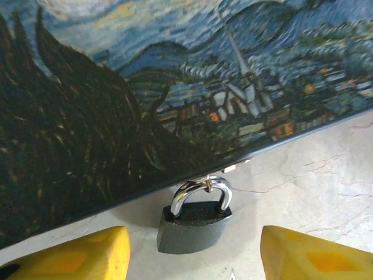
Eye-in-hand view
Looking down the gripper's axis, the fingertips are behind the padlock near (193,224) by 1 centimeter.
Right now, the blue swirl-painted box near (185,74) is 6 centimeters from the gripper tips.
